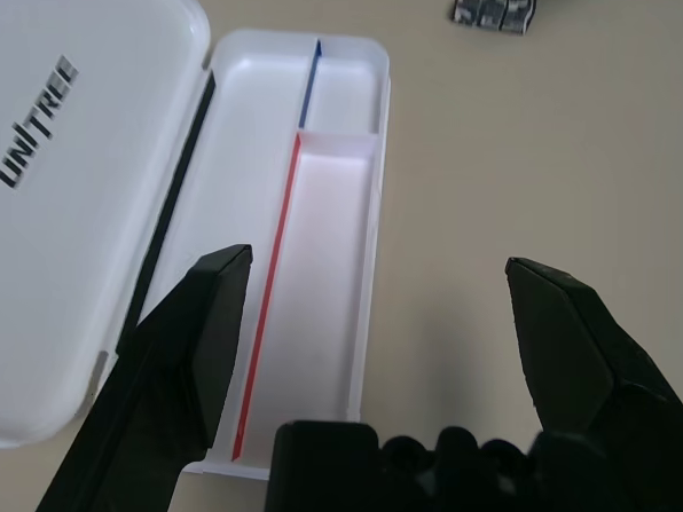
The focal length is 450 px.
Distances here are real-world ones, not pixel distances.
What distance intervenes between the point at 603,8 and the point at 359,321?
232 millimetres

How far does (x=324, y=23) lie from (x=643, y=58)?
17.1 cm

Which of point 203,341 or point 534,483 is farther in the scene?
point 203,341

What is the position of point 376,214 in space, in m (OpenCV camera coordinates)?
(0.015, -0.017, 0.188)

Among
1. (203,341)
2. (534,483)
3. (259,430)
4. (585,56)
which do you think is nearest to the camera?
(534,483)

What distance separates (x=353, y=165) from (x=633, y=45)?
17.3 centimetres

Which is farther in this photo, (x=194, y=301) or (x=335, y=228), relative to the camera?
(x=335, y=228)

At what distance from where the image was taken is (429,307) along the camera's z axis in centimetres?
17.2

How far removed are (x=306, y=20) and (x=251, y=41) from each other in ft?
0.136

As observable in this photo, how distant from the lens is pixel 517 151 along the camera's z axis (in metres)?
0.205

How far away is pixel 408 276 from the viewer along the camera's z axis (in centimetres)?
17.8

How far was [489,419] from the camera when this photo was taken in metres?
0.154

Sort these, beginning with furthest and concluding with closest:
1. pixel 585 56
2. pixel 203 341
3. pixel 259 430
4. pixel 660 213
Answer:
pixel 585 56
pixel 660 213
pixel 259 430
pixel 203 341

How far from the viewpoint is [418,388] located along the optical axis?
0.159 m

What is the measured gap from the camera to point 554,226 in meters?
0.188

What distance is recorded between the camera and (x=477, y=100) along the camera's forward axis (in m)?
0.222

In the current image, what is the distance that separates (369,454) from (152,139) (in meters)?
0.167

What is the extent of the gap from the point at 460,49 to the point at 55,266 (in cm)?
21.5

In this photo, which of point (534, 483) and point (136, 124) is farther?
point (136, 124)

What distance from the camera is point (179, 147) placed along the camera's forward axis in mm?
197

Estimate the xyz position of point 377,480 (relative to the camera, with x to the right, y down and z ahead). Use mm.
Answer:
(5, 30, 60)

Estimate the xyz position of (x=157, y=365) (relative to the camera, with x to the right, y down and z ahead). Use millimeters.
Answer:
(-31, 18, 76)

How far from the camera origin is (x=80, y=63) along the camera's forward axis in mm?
165
